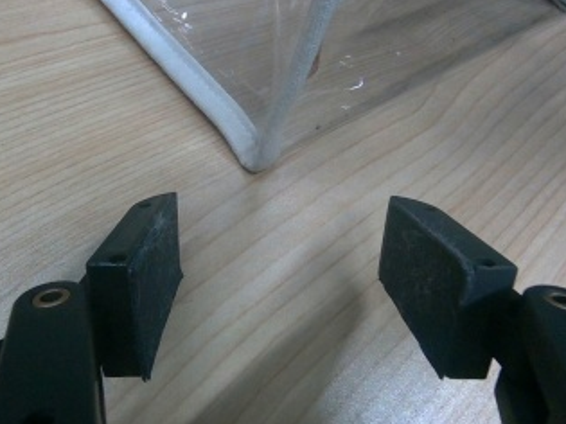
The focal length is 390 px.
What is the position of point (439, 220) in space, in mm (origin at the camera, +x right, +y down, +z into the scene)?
(33, 2, 85)

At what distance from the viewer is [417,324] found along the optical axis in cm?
8.5

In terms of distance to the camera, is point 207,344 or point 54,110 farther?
point 54,110

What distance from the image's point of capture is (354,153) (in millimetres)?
145

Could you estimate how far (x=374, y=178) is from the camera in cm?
14.1

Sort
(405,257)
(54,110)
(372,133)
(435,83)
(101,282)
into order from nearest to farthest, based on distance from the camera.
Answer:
1. (101,282)
2. (405,257)
3. (54,110)
4. (372,133)
5. (435,83)

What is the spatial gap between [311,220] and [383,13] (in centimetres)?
13.2

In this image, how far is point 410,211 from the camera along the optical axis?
8.8cm

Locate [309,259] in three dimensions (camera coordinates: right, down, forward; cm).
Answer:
(0.8, 1.4, 11.8)

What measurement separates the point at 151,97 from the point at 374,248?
0.301 feet

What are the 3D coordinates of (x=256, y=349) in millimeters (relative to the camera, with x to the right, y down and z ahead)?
(-7, 36, 101)

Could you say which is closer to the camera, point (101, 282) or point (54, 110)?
point (101, 282)

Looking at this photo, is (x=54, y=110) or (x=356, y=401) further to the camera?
(x=54, y=110)

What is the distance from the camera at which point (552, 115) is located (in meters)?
0.19

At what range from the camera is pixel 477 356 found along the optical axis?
7.4 cm

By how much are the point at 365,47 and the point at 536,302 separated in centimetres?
14.6

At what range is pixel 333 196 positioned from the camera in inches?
5.21

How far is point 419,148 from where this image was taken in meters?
0.15

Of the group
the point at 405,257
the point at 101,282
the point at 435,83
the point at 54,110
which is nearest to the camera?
the point at 101,282

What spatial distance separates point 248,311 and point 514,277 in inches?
2.45

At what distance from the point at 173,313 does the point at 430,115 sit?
129 millimetres

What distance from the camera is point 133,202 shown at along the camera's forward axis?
4.43 inches

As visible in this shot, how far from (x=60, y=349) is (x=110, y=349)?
15 millimetres
